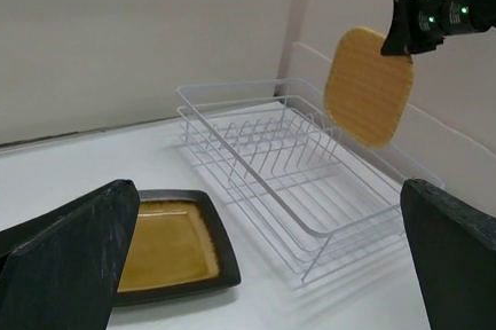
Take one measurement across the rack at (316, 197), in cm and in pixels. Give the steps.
True span ≈ 51.8 cm
Edge pixels: (179, 88), (389, 243)
Span in the image = √((389 − 179)² + (243 − 88)²) = 261 px
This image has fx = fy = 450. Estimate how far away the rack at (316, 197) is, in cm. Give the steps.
Distance from the camera = focal length × true span / span in the image = 450 × 51.8 / 261 = 89.3 cm
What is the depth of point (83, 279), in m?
0.111
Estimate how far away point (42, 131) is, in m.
0.765
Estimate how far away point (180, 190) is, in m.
0.694
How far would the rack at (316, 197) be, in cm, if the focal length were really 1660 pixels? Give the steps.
Distance from the camera = focal length × true span / span in the image = 1660 × 51.8 / 261 = 329.5 cm
